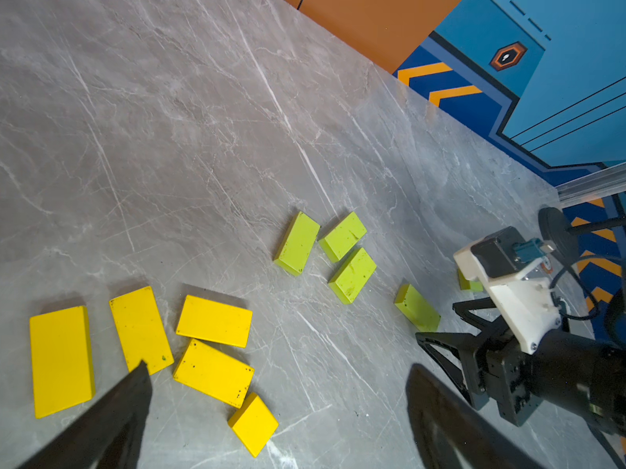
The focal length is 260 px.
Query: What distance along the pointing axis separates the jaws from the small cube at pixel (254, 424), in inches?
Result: Around 2.4 inches.
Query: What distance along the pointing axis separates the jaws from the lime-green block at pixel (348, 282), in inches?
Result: Around 6.8 inches.
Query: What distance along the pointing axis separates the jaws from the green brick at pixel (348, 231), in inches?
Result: Around 8.5 inches.
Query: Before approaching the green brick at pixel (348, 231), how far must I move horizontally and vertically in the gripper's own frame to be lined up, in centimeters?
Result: 8.0 centimeters right, 5.4 centimeters down.
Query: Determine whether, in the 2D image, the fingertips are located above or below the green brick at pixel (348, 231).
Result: Below.
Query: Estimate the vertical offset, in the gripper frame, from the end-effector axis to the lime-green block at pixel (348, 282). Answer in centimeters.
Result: 9.2 centimeters down.
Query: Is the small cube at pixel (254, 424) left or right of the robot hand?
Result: Left.
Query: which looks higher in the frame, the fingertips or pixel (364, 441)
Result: The fingertips.
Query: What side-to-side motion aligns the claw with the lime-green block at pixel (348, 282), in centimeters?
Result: 7.5 centimeters right.
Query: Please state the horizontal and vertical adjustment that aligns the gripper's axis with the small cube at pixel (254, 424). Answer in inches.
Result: 0.8 inches left, 5.5 inches down.
